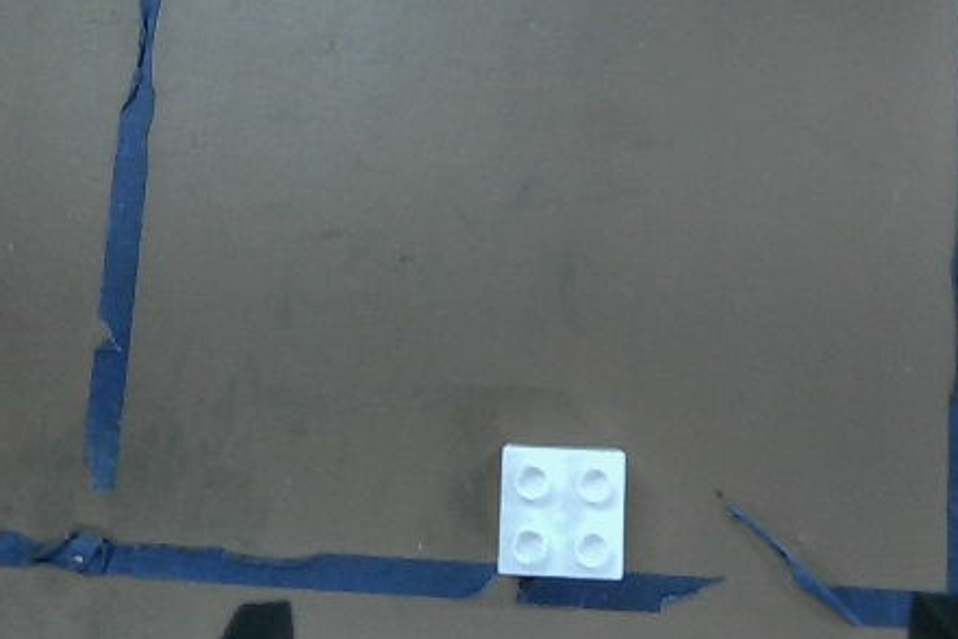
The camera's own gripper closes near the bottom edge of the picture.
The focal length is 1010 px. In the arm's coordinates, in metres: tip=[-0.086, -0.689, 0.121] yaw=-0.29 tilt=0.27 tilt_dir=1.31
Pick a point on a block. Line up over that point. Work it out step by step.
Block: pixel (563, 492)
Going straight down, the gripper lands at: (575, 546)
Error right in the picture: about -0.002 m
Error up in the picture: about 0.013 m
Picture right, in the arm's axes = (cos(yaw), sin(yaw)) = (cos(-0.29), sin(-0.29)) = (0.958, -0.286)
Picture up, in the arm's axes = (-sin(yaw), cos(yaw)) = (0.286, 0.958)
Move = error right * picture right + error up * picture up = -0.002 * (0.958, -0.286) + 0.013 * (0.286, 0.958) = (0.002, 0.013) m
New position = tip + move = (-0.086, -0.689) + (0.002, 0.013) = (-0.084, -0.676) m
Length of the move = sqrt(0.002^2 + 0.013^2) = 0.013 m
Lined up already (within 0.02 m)? 0.013 < 0.02, so yes
